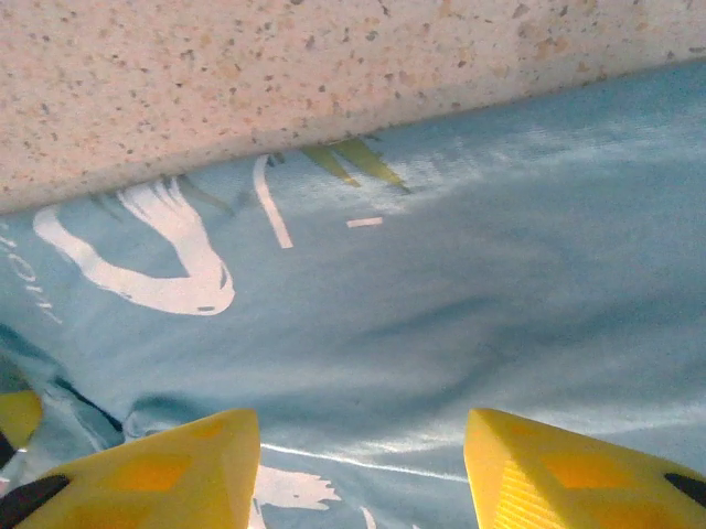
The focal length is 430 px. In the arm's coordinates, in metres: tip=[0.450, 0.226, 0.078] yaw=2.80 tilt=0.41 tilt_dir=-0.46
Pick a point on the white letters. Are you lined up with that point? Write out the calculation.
White letters: pixel (204, 259)
Where the gripper would land: (434, 300)
Gap right in the image ≈ -0.099 m
Gap up in the image ≈ 0.000 m
Image right, in the arm's axes = (cos(yaw), sin(yaw)) = (cos(2.80), sin(2.80)) = (-0.942, 0.335)
Image up, in the arm's axes = (-sin(yaw), cos(yaw)) = (-0.335, -0.942)
Move = gap right × image right + gap up × image up = -0.099 × (-0.942, 0.335) + 0.000 × (-0.335, -0.942) = (0.093, -0.033) m
Goal = tip + move = (0.450, 0.226) + (0.093, -0.033) = (0.543, 0.193) m
Distance to move = √(0.093² + (-0.033)²) = 0.099 m
Lined up (within 0.02 m)? 0.099 ≥ 0.02, so no
